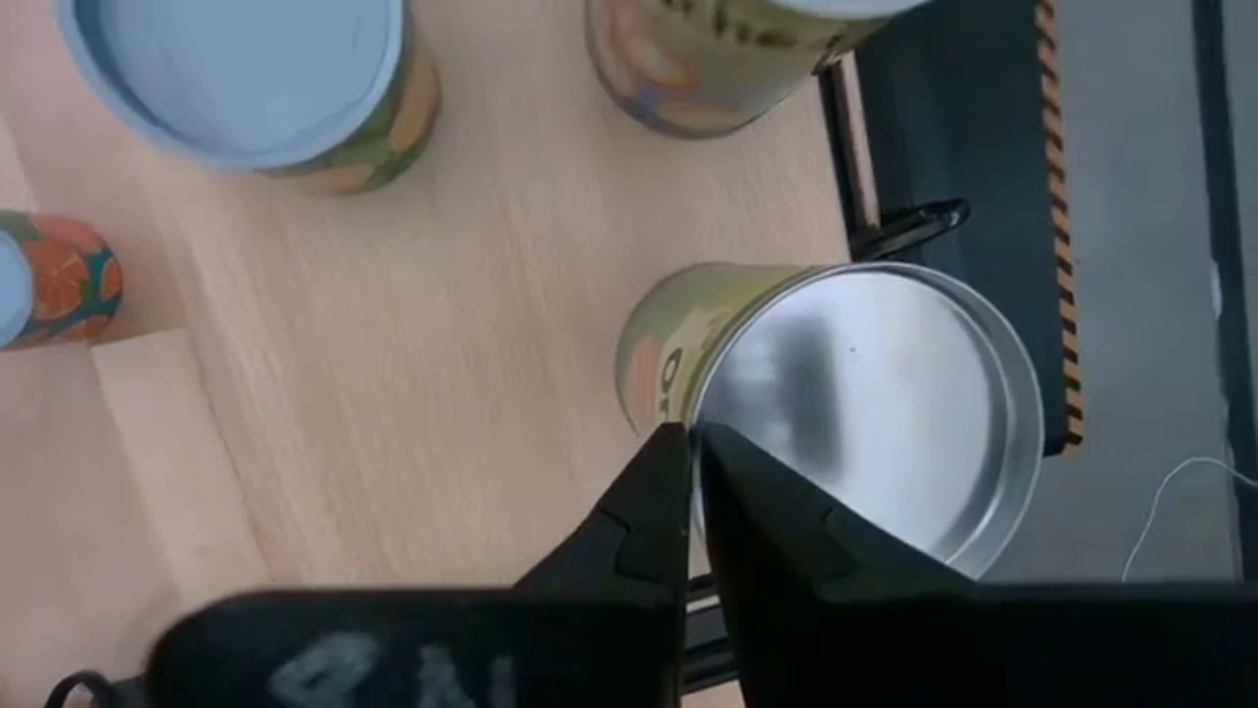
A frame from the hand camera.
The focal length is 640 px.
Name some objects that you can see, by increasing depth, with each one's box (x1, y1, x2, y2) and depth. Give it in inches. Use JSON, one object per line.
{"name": "canister with blue lid", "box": [57, 0, 440, 193], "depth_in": 5.3}
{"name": "small orange printed canister", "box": [0, 210, 122, 350], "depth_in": 10.7}

